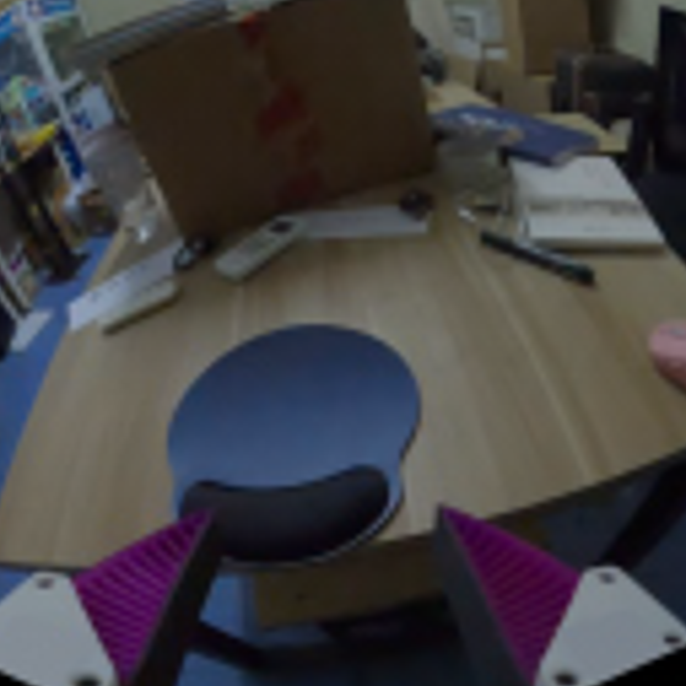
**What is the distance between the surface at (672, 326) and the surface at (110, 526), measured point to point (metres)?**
0.537

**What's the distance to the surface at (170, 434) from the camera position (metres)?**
0.419

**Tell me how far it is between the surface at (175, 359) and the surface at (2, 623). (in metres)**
0.458

